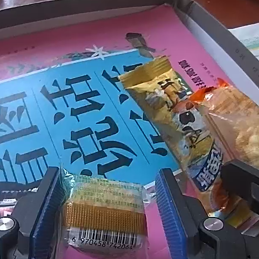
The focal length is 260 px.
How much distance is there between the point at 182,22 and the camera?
26.0 centimetres

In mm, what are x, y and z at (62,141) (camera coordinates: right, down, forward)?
(-42, 8, 163)

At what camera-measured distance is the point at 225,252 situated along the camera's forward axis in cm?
7.0

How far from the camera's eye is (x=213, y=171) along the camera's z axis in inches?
5.55

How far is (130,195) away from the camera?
11.3cm

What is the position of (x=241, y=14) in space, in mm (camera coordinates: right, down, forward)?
(181, -177, 355)

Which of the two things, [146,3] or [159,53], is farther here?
[146,3]

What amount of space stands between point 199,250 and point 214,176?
0.070 metres

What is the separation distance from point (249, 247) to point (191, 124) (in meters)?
0.084

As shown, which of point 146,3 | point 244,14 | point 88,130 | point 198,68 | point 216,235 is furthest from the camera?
point 244,14

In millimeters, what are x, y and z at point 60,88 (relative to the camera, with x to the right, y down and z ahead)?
(-51, -30, 185)

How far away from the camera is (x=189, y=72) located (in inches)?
8.85

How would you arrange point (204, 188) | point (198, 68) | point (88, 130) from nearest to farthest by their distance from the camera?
point (204, 188), point (88, 130), point (198, 68)

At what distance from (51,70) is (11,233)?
0.479ft

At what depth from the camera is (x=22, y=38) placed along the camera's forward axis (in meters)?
0.206

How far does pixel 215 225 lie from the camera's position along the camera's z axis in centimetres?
8.2

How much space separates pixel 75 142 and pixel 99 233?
0.257ft

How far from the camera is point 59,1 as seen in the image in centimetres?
20.7

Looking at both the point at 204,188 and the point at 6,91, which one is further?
the point at 6,91

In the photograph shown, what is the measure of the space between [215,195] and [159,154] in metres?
0.048

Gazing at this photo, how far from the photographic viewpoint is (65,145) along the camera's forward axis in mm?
162

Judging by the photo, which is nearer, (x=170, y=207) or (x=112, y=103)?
(x=170, y=207)

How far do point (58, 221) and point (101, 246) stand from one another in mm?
20
